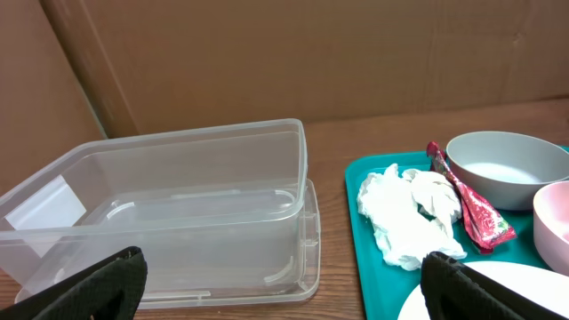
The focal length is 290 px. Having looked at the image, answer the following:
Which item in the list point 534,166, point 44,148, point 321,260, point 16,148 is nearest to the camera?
point 321,260

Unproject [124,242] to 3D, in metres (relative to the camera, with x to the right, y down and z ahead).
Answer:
(-0.133, 0.068, 0.238)

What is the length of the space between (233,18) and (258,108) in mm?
180

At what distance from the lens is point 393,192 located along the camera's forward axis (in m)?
0.315

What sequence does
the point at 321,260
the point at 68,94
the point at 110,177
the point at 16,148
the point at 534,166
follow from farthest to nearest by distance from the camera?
the point at 68,94
the point at 16,148
the point at 110,177
the point at 534,166
the point at 321,260

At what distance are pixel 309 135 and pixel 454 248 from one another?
1.107ft

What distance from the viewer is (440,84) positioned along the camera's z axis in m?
0.552

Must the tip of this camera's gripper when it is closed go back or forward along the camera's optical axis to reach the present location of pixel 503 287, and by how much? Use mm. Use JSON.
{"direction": "back", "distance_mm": 27}

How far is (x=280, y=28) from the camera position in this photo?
1.738ft

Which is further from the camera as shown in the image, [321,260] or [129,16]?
[129,16]

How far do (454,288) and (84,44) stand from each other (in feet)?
2.419

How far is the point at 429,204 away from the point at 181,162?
0.321 meters

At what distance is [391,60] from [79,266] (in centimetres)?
55.5

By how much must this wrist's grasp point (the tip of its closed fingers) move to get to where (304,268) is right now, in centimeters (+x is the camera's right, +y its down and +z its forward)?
(2.0, 7.5, 19.5)

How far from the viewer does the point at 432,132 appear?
1.629ft

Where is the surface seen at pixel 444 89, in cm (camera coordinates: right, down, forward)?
(30.8, -13.8, 55.7)

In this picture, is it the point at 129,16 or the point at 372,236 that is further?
the point at 129,16

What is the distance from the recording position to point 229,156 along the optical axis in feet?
1.322

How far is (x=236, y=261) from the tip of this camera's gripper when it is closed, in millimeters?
176

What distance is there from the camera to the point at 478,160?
1.246 feet

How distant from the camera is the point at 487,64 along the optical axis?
525 mm

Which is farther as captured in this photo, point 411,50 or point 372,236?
point 411,50

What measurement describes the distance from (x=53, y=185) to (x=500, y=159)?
560 millimetres

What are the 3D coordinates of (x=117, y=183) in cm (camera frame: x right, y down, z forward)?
(-25.2, 3.5, 43.2)

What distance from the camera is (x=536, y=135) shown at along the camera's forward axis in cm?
44.0

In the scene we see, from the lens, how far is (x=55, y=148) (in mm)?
569

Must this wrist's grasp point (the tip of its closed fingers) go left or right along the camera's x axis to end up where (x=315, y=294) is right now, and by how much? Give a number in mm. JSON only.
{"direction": "right", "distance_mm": 29}
